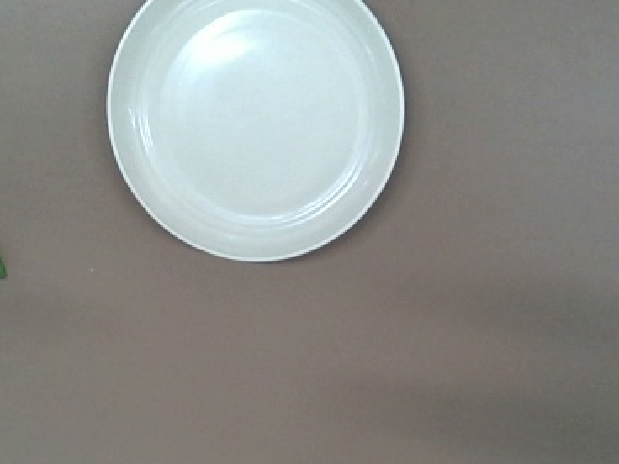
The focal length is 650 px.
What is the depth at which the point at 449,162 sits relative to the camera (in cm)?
46.6

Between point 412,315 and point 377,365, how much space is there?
0.05m

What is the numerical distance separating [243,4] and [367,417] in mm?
316

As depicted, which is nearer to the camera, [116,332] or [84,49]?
[84,49]

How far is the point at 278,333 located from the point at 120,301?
0.12 meters

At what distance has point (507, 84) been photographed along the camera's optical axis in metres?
0.46

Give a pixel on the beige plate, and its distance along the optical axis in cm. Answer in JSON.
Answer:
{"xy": [256, 105], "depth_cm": 45.8}

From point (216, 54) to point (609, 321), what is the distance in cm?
34.1

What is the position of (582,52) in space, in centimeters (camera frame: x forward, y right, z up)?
(45.1, 18.0, 11.7)

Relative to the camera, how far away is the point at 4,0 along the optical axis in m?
0.46

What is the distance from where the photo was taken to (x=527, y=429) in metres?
0.50

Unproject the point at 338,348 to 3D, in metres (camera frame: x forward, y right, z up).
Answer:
(0.494, 0.022, -0.090)

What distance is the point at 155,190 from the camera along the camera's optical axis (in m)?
0.46

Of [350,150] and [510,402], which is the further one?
[510,402]

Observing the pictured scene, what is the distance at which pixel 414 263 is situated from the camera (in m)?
0.48

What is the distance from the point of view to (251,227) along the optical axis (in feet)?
1.54

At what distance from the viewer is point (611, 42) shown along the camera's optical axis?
449 mm
